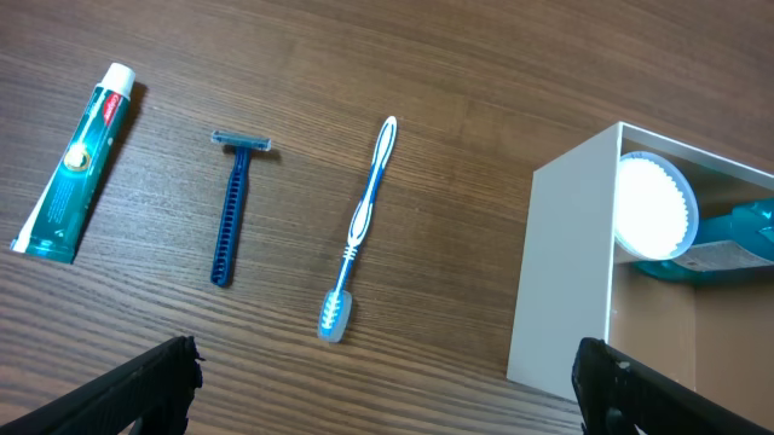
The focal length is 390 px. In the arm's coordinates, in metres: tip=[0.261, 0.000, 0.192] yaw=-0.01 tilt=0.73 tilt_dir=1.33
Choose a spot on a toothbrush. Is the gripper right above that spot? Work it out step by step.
Toothbrush: pixel (336, 303)
Going straight down, the gripper lands at: (330, 331)
Offset right in the image: about 0.005 m
Offset up in the image: about 0.019 m
Image right, in the arm's axes = (cos(yaw), sin(yaw)) = (cos(-0.01), sin(-0.01)) = (1.000, -0.010)
Image up, in the arm's axes = (-sin(yaw), cos(yaw)) = (0.010, 1.000)
Move = offset right * image right + offset up * image up = 0.005 * (1.000, -0.010) + 0.019 * (0.010, 1.000) = (0.005, 0.019) m
New position = tip + move = (0.261, 0.000) + (0.005, 0.019) = (0.266, 0.019) m
Length of the move = sqrt(0.005^2 + 0.019^2) = 0.01965 m
Lined up (within 0.02 m)? 0.01965 < 0.02, so yes
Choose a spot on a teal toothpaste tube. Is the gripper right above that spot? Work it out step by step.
Teal toothpaste tube: pixel (50, 235)
Going straight down, the gripper lands at: (330, 331)
Offset right in the image: about -0.187 m
Offset up in the image: about 0.059 m
Image right, in the arm's axes = (cos(yaw), sin(yaw)) = (cos(-0.01), sin(-0.01)) = (1.000, -0.010)
Image up, in the arm's axes = (-sin(yaw), cos(yaw)) = (0.010, 1.000)
Move = offset right * image right + offset up * image up = -0.187 * (1.000, -0.010) + 0.059 * (0.010, 1.000) = (-0.186, 0.061) m
New position = tip + move = (0.261, 0.000) + (-0.186, 0.061) = (0.075, 0.061) m
Length of the move = sqrt((-0.186)^2 + 0.061^2) = 0.196 m
Lined up (within 0.02 m)? 0.196 >= 0.02, so no
